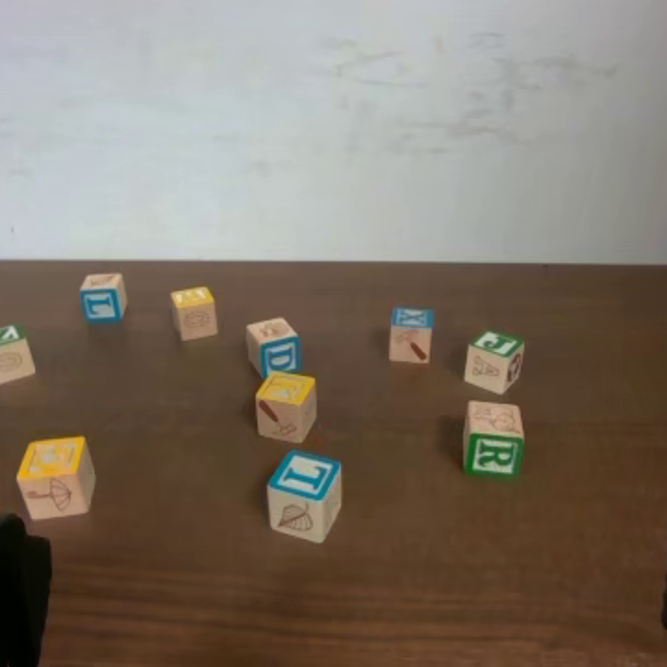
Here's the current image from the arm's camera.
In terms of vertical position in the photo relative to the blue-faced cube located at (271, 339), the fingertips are further down.
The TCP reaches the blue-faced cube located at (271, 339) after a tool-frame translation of 0.04 m to the left, 0.11 m down and 0.32 m forward.
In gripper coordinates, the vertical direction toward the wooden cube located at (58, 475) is down.
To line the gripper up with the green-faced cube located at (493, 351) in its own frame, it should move 0.12 m to the right and 0.12 m down.
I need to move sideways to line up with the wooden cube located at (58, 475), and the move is 0.14 m to the left.
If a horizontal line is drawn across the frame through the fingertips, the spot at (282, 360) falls above it.
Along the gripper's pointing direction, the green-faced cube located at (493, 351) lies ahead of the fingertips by 0.31 m.
